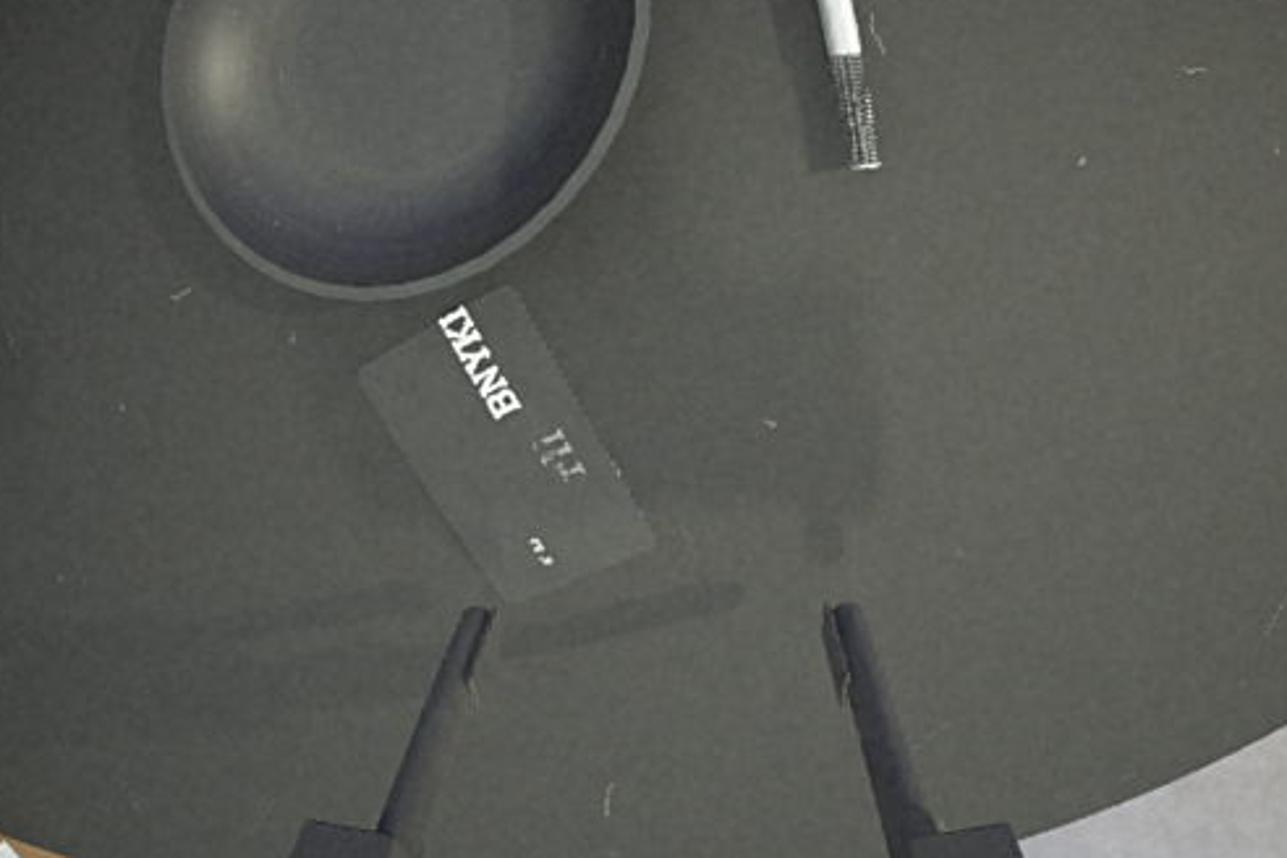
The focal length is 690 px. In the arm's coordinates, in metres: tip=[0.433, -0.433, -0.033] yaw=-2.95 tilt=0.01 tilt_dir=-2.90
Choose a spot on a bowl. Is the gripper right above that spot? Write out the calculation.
Bowl: at (404, 48)
Spot straight below the gripper: (662, 573)
Offset right in the image ≈ -0.059 m
Offset up in the image ≈ 0.151 m
Image right, in the arm's axes = (cos(yaw), sin(yaw)) = (cos(-2.95), sin(-2.95)) = (-0.982, -0.190)
Image up, in the arm's axes = (-sin(yaw), cos(yaw)) = (0.190, -0.982)
Move = offset right × image right + offset up × image up = -0.059 × (-0.982, -0.190) + 0.151 × (0.190, -0.982) = (0.087, -0.137) m
New position = tip + move = (0.433, -0.433) + (0.087, -0.137) = (0.520, -0.570) m
Distance to move = √(0.087² + (-0.137)²) = 0.162 m
Lined up (within 0.02 m)? 0.162 ≥ 0.02, so no
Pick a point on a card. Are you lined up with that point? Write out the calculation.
Card: at (506, 448)
Spot straight below the gripper: (662, 573)
Offset right in the image ≈ -0.042 m
Offset up in the image ≈ 0.043 m
Image right, in the arm's axes = (cos(yaw), sin(yaw)) = (cos(-2.95), sin(-2.95)) = (-0.982, -0.190)
Image up, in the arm's axes = (-sin(yaw), cos(yaw)) = (0.190, -0.982)
Move = offset right × image right + offset up × image up = -0.042 × (-0.982, -0.190) + 0.043 × (0.190, -0.982) = (0.049, -0.034) m
New position = tip + move = (0.433, -0.433) + (0.049, -0.034) = (0.482, -0.467) m
Distance to move = √(0.049² + (-0.034)²) = 0.060 m
Lined up (within 0.02 m)? 0.060 ≥ 0.02, so no
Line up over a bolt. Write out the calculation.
Bolt: at (843, 45)
Spot straight below the gripper: (662, 573)
Offset right in the image ≈ 0.046 m
Offset up in the image ≈ 0.146 m
Image right, in the arm's axes = (cos(yaw), sin(yaw)) = (cos(-2.95), sin(-2.95)) = (-0.982, -0.190)
Image up, in the arm's axes = (-sin(yaw), cos(yaw)) = (0.190, -0.982)
Move = offset right × image right + offset up × image up = 0.046 × (-0.982, -0.190) + 0.146 × (0.190, -0.982) = (-0.017, -0.152) m
New position = tip + move = (0.433, -0.433) + (-0.017, -0.152) = (0.416, -0.585) m
Distance to move = √((-0.017)² + (-0.152)²) = 0.153 m
Lined up before the move (within 0.02 m)? 0.153 ≥ 0.02, so no
